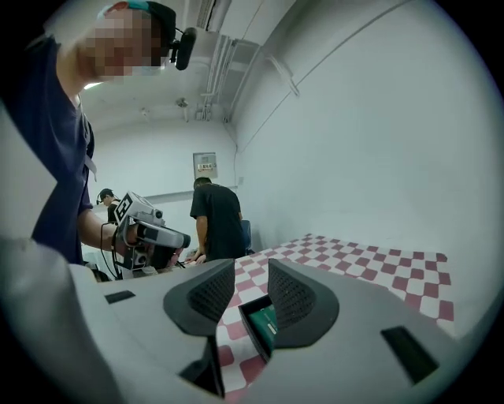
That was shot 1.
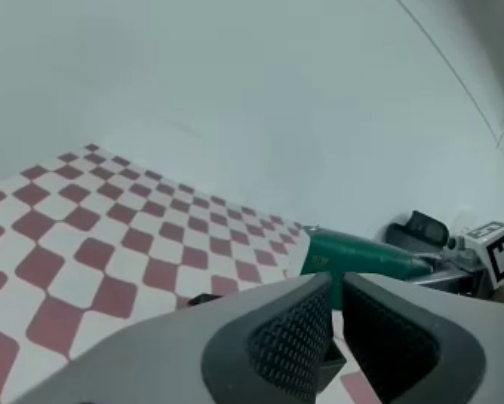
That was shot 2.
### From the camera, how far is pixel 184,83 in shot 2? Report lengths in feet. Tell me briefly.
Estimated at 2.7ft.

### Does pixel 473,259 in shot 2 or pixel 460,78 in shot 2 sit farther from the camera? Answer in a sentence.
Pixel 460,78 in shot 2 is deeper.

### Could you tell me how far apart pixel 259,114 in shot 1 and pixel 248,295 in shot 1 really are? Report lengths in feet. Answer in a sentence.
The distance is about 6.2ft.

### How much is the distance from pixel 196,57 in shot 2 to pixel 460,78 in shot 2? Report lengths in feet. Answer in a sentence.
It comes to 5.5ft.

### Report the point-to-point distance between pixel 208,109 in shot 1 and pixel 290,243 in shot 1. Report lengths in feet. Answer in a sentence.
They're about 8.5ft apart.

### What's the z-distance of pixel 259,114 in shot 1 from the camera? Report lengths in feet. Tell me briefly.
About 4.7ft from the camera.

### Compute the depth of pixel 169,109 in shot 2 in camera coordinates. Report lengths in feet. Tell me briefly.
Roughly 2.8ft from the viewpoint.

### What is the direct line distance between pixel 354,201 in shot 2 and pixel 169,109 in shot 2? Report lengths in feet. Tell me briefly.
Just about 3.3ft.

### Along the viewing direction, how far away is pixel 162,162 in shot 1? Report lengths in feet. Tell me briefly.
Approximately 6.2ft.

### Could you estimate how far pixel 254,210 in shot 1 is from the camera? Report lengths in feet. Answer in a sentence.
I'd say 6.8ft.

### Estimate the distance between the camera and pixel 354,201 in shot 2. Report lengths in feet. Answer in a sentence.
It's about 3.8ft away.

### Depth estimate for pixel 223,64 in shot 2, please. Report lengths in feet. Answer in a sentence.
The depth is 2.7ft.

